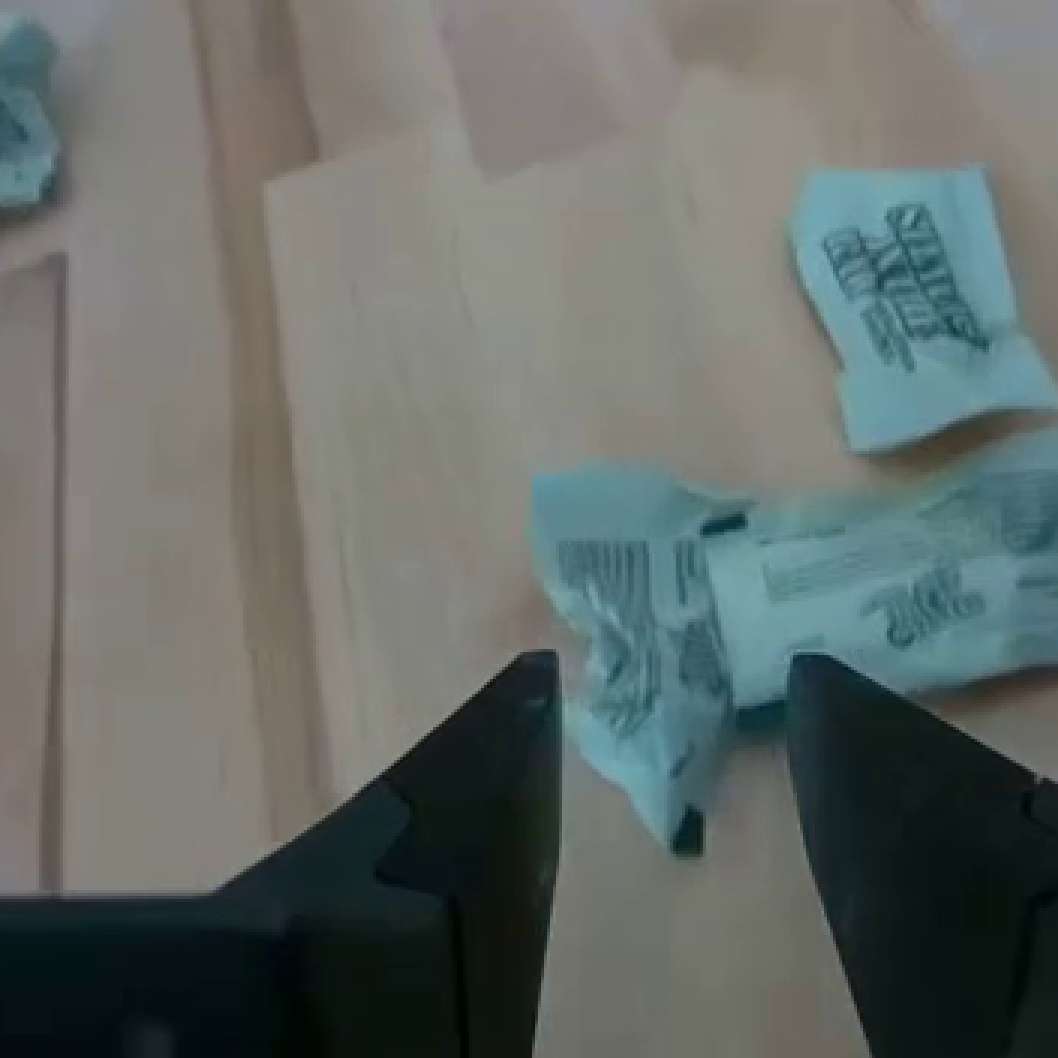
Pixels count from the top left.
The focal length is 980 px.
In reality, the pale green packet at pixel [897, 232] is 29 millimetres wide.
